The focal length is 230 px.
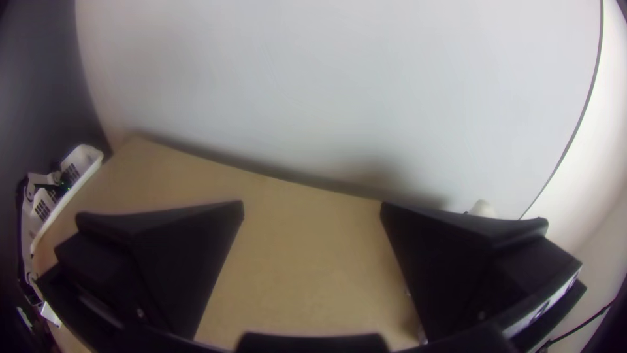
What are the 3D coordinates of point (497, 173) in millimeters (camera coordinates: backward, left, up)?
(-498, -543, -70)

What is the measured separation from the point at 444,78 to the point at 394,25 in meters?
0.160

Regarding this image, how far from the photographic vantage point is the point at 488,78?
14.76 inches

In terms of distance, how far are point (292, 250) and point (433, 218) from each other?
0.384m

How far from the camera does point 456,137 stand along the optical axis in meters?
0.487

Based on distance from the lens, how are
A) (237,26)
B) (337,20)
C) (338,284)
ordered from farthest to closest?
(237,26) > (337,20) > (338,284)

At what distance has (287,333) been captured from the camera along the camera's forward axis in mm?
268

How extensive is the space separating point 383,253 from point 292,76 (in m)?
0.444

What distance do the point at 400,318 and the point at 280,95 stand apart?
56.3 cm

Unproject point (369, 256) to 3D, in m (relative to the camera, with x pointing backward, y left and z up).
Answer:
(-0.393, -0.107, -0.207)

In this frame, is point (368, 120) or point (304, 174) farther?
point (304, 174)

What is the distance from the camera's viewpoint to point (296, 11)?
41.7 centimetres

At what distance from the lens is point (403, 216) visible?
0.085m

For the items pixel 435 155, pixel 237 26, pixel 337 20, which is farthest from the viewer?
pixel 435 155

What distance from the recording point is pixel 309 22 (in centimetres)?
42.7

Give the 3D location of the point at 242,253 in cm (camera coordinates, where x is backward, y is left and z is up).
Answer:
(-38.4, 13.8, -20.0)

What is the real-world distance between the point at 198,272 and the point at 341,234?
404mm

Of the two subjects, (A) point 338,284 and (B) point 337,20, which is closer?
(A) point 338,284

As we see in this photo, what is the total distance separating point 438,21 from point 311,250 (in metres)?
0.523

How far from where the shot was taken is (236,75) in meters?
0.555

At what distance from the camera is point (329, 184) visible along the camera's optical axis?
69.6 centimetres

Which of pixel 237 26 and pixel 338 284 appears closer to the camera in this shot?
pixel 338 284

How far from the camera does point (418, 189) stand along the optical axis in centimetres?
61.4
